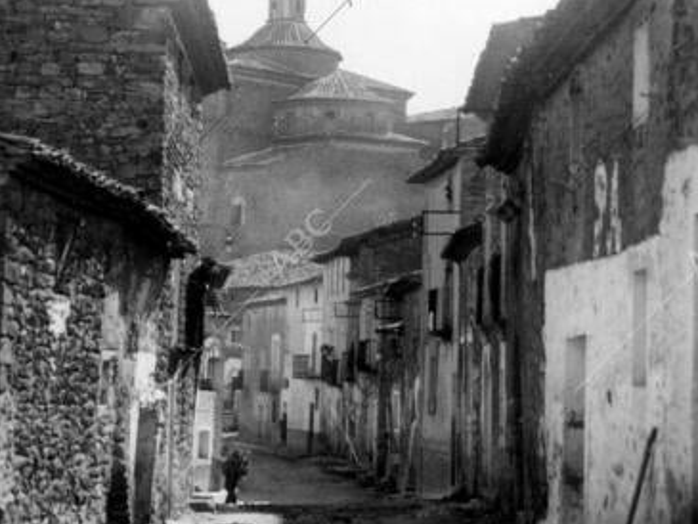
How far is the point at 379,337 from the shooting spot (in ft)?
138

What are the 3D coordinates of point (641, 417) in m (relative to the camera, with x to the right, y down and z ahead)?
(2.32, 1.23, 11.90)

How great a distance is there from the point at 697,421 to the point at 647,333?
2263 mm

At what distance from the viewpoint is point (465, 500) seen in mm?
28334

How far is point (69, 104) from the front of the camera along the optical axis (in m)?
20.3

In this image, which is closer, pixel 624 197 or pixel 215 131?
pixel 624 197

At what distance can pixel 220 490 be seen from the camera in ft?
114

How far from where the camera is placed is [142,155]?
20373 mm

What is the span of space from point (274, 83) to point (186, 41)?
4562cm

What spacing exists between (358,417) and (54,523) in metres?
30.7

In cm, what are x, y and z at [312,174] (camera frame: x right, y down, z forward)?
(-150, -360, 6310)

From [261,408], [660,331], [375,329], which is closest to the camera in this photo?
[660,331]

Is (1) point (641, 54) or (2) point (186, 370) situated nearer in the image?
(1) point (641, 54)

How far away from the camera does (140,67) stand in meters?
20.4

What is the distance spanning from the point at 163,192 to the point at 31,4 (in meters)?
2.97

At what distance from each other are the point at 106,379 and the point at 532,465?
5.37m

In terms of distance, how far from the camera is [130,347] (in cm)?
1892

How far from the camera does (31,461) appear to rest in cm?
1445

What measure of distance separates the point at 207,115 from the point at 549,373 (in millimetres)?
50118

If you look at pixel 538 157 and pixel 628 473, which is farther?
pixel 538 157

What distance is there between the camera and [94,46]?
2032 cm

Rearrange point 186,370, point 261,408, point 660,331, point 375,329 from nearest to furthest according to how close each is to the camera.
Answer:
1. point 660,331
2. point 186,370
3. point 375,329
4. point 261,408

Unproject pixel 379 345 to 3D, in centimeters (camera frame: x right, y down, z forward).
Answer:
(85, 231, 4208)
